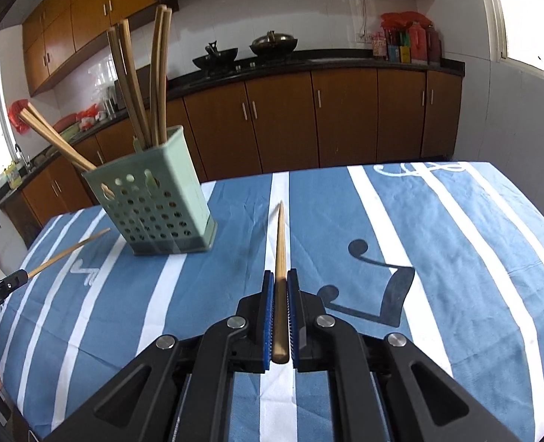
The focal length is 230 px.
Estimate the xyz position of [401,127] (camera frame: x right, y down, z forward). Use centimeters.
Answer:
(86.2, -62.7, 127.8)

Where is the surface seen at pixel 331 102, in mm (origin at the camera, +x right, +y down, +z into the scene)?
(347, -700, 1200)

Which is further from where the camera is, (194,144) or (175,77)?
(175,77)

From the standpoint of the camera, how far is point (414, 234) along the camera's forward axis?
0.24 meters

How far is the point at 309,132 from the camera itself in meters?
1.33

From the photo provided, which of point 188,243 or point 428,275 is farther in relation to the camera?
point 188,243

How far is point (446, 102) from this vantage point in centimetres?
111.1

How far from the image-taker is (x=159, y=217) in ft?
0.80

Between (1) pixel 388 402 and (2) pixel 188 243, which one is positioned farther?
(2) pixel 188 243

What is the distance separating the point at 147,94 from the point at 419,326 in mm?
2103

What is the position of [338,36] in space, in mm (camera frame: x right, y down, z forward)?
(503, -1446, 1320)

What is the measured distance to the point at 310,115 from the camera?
1256 millimetres

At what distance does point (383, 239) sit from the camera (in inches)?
9.67

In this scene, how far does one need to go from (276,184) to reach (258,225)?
0.10 m

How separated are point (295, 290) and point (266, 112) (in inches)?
51.97

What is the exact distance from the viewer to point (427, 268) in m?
0.20

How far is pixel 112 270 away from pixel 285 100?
1.24 meters

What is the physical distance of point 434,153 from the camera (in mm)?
1384

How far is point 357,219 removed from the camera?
27.9 centimetres

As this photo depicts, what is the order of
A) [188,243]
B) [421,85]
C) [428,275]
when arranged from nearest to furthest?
[428,275]
[188,243]
[421,85]

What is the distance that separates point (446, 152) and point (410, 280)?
1.81m

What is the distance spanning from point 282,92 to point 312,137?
342 millimetres

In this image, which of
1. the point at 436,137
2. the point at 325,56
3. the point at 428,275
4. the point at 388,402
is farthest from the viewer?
the point at 325,56
